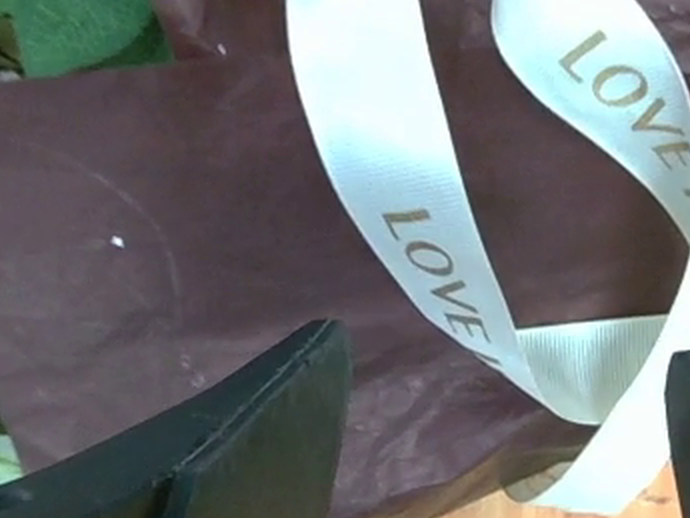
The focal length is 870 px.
Behind point (243,393), at a greater camera distance, sits point (71,321), by 6.0 cm.
Of point (529,39) and point (637,247), the one nearer the lens is point (529,39).
The range from the camera to point (431,425) is 20.3 cm.
From where the picture was taken, point (627,261) is about 18.1 cm away.
The actual distance between point (431,425) and point (243,393) is close to 9.3 cm.
Point (1,363) sits 17.9 cm from the camera.
